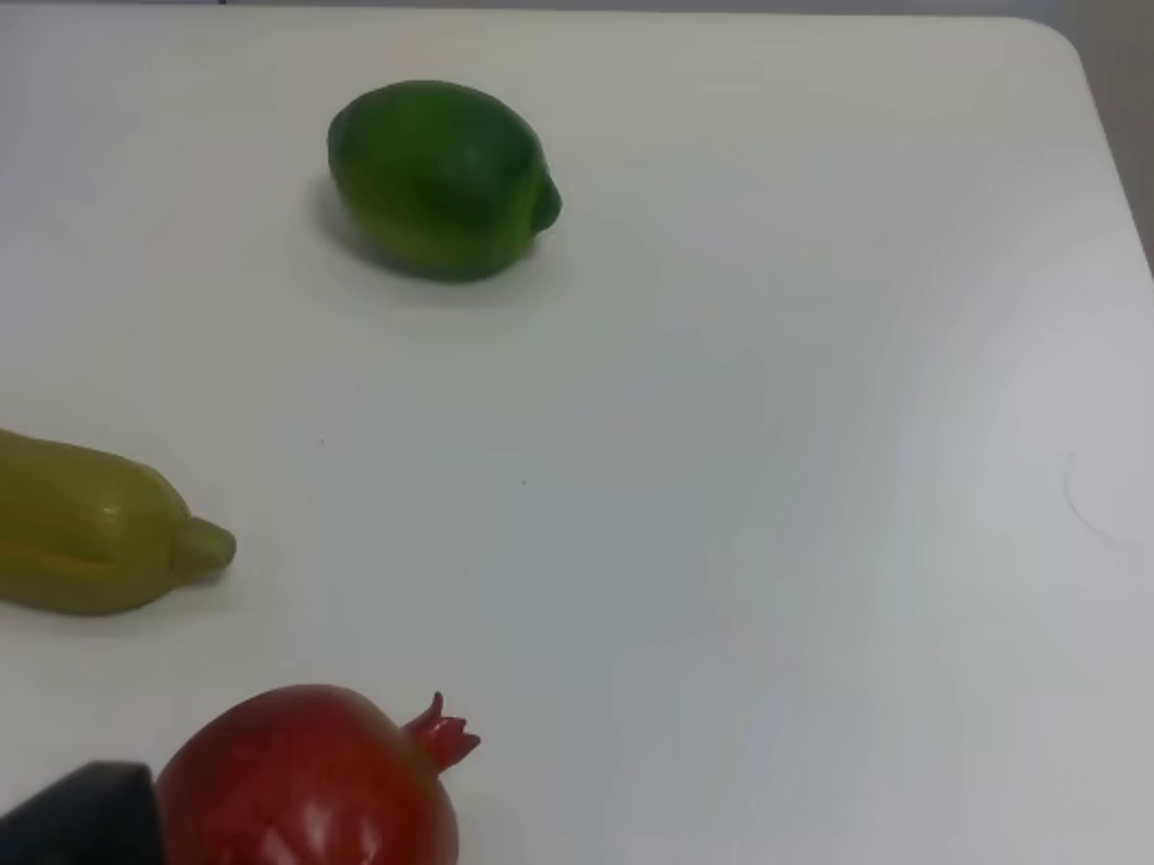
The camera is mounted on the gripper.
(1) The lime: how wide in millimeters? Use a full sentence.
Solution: The lime is roughly 79 millimetres across.
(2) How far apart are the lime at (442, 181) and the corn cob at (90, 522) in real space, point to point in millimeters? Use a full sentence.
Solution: From the lime to the corn cob it is 174 millimetres.
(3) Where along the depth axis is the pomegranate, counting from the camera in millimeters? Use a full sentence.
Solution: From the look of it, the pomegranate is 307 millimetres from the camera.
